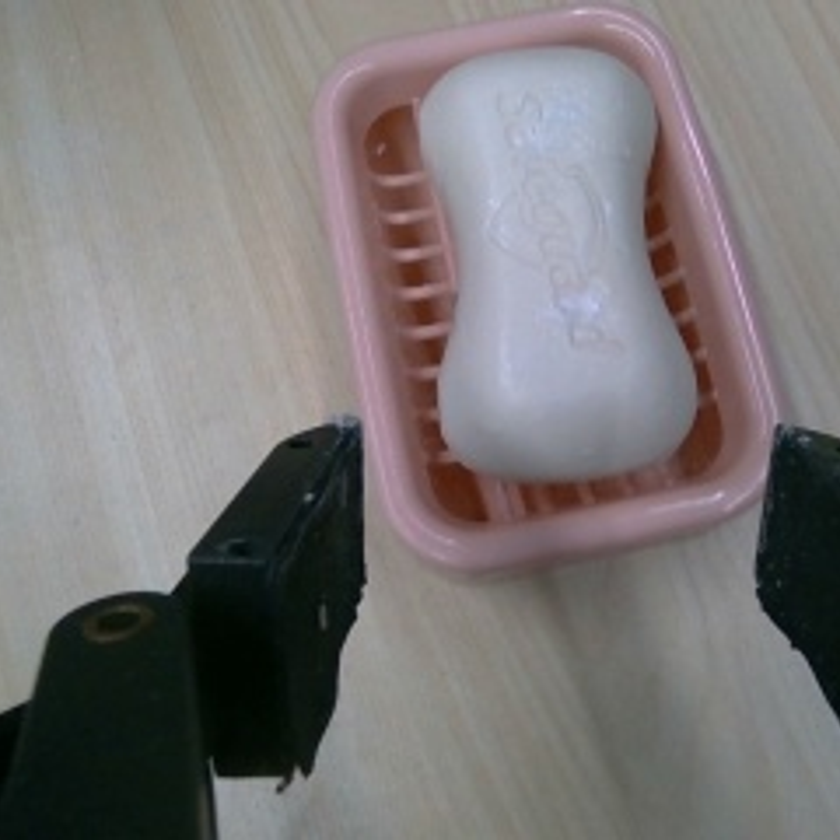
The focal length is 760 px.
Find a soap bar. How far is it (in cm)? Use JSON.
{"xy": [565, 376], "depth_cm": 13.9}
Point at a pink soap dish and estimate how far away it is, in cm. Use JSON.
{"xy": [481, 523], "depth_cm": 15.5}
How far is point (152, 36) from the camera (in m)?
0.214
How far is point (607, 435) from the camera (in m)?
0.141
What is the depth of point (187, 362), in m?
0.192
